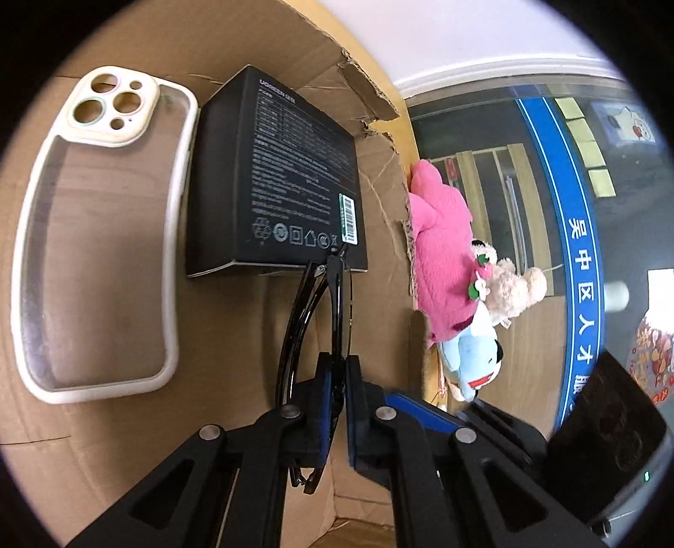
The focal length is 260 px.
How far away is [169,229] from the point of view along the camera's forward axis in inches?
3.86

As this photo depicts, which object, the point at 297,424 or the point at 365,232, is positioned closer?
the point at 297,424

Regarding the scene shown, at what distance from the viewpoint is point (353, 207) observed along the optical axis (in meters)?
0.158

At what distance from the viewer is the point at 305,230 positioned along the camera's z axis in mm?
118

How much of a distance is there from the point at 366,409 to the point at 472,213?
65.8 cm

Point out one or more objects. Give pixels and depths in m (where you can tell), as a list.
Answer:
- black carton [287, 169]: 0.109 m
- white-rimmed clear phone case [97, 236]
- sunglasses [333, 304]
- torn box wall [379, 97]: 0.137 m

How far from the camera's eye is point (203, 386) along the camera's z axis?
111 mm

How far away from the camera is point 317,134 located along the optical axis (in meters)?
0.130

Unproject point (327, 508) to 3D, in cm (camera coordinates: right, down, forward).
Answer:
(-1.1, 19.9, 17.7)

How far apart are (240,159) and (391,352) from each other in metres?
0.137

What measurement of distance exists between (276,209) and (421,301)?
21.5 cm

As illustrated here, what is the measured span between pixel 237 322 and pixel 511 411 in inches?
27.78

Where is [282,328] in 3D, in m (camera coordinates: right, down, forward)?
(-0.036, 0.023, 0.161)

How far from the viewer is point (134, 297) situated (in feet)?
0.283

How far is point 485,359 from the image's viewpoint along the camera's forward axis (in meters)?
0.367

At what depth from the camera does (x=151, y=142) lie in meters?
0.087

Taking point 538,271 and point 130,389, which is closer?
point 130,389
